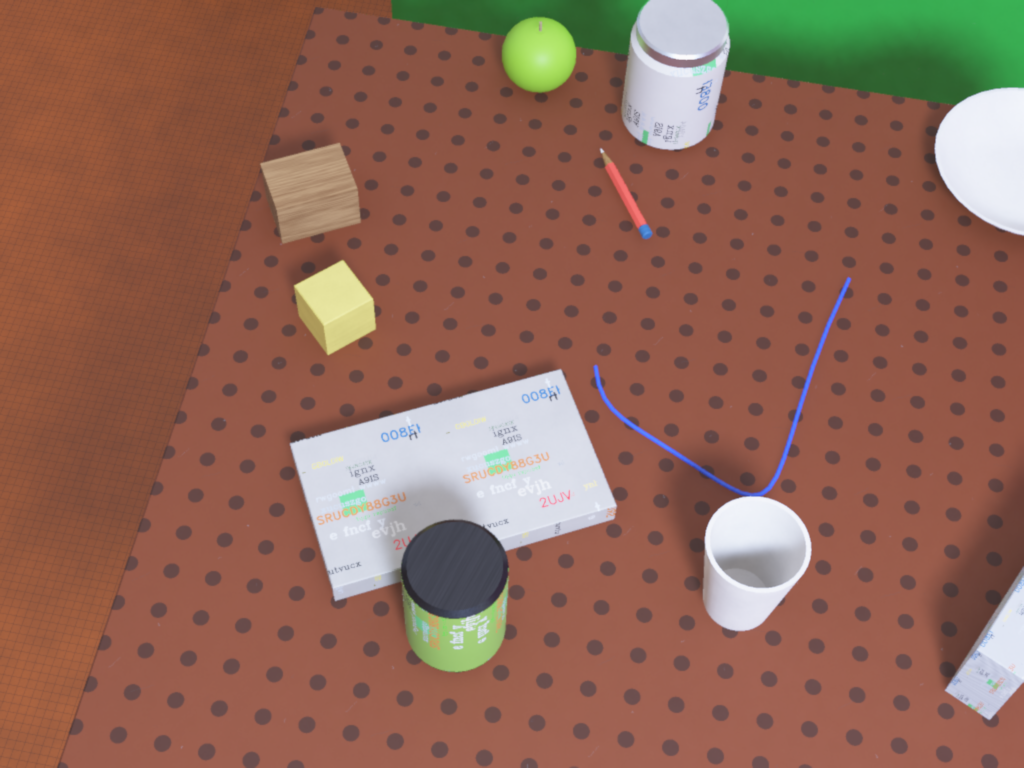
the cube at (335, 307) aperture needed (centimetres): 5.8
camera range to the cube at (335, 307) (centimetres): 123.7
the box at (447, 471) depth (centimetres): 118.8
